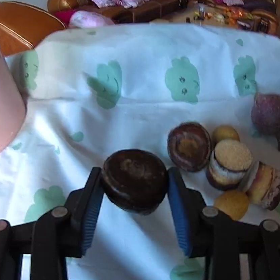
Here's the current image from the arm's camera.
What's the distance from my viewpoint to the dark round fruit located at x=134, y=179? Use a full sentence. The depth at the dark round fruit located at x=134, y=179 is 103 mm.
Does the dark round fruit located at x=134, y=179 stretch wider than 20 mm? Yep
